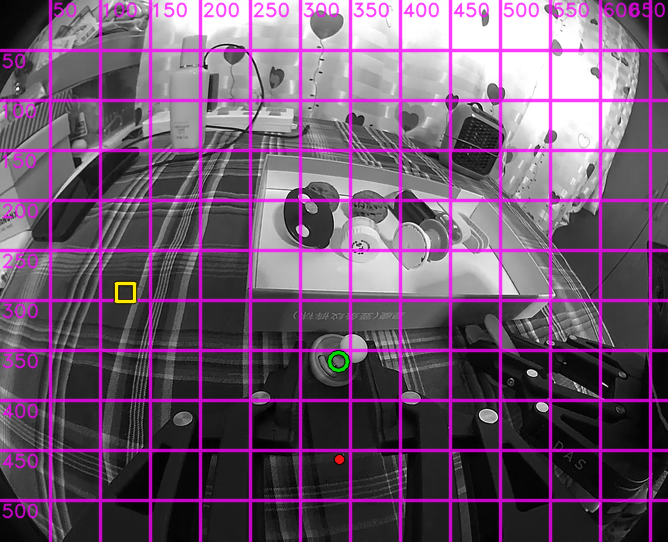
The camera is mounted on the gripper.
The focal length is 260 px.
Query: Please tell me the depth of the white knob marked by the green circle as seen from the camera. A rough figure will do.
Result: It's 0.11 m away.
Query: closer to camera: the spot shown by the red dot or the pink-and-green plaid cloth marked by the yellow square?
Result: Closer: the spot shown by the red dot
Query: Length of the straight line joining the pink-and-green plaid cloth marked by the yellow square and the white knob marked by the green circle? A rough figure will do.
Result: My estimate is 0.14 m.
